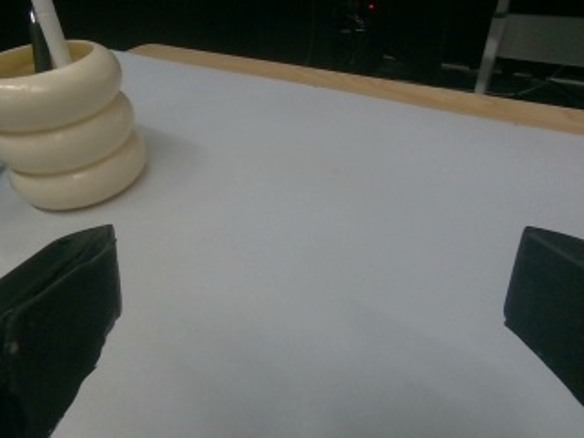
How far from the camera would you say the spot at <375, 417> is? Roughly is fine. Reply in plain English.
I'd estimate 171 millimetres.
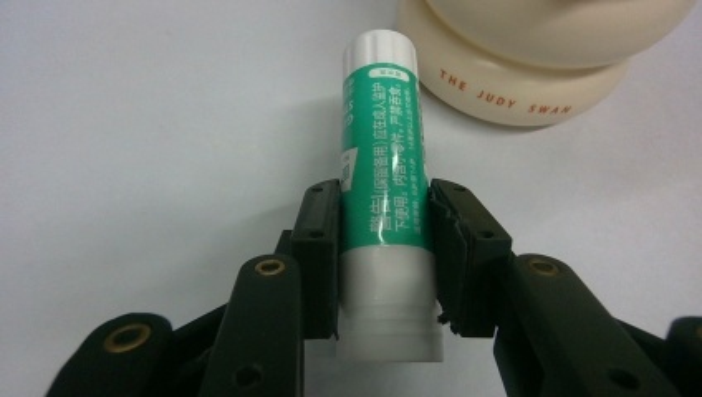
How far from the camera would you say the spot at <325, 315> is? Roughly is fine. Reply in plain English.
I'd estimate 75 millimetres.
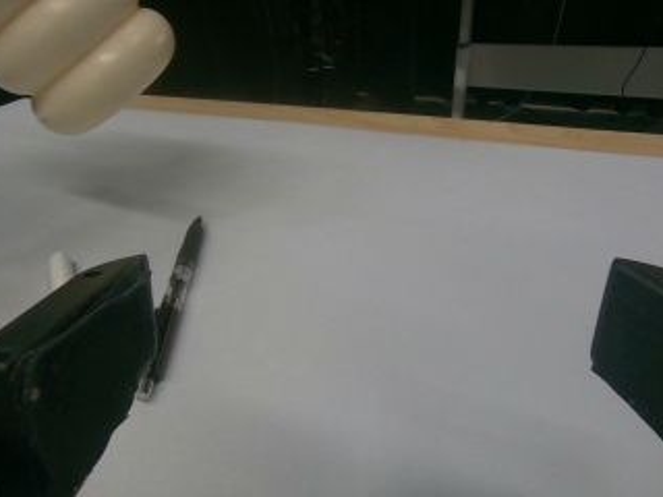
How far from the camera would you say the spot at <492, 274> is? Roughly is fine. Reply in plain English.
I'd estimate 260 millimetres.
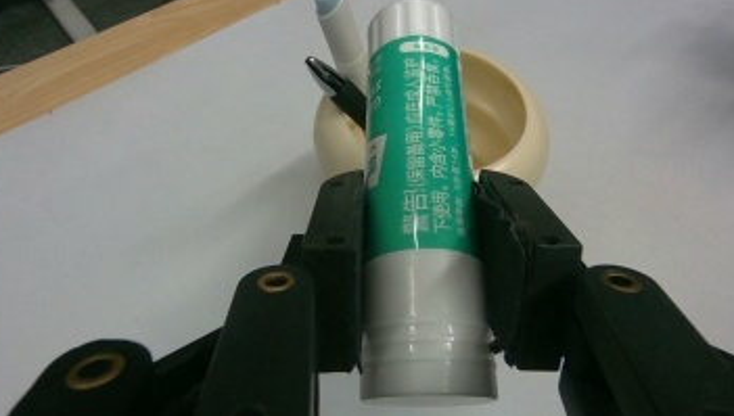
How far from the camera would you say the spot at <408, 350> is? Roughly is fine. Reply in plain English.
I'd estimate 79 millimetres.
